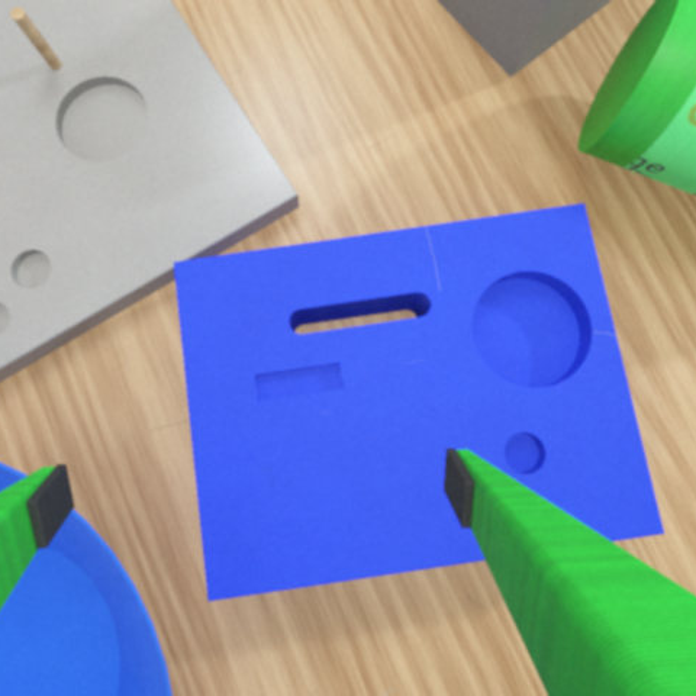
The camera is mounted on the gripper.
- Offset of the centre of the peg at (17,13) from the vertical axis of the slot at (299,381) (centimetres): 16
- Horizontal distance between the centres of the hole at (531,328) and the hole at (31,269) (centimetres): 18
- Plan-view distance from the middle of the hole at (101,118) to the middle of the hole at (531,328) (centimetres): 18
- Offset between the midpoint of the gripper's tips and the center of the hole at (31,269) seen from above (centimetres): 12
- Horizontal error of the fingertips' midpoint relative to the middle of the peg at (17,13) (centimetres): 18
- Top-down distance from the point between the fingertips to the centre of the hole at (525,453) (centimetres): 8
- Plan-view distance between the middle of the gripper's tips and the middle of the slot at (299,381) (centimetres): 3
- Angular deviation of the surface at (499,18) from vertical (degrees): 0
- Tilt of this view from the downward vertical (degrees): 9
